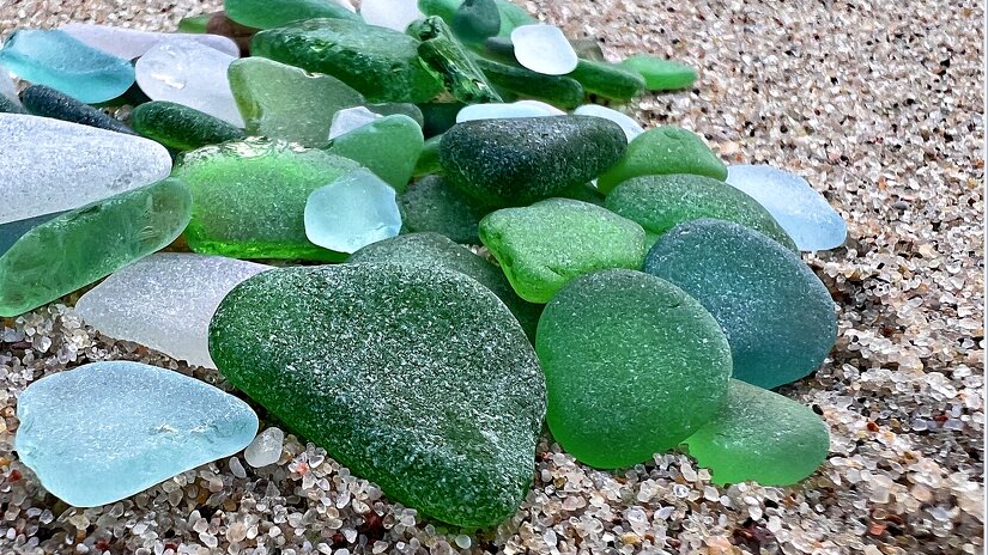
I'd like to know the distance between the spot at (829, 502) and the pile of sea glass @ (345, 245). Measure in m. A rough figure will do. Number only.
0.05
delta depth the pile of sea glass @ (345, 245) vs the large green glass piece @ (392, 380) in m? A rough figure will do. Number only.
0.02
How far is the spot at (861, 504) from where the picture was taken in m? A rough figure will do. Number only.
0.12
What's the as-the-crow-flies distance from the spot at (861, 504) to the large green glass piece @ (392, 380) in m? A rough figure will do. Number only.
0.04
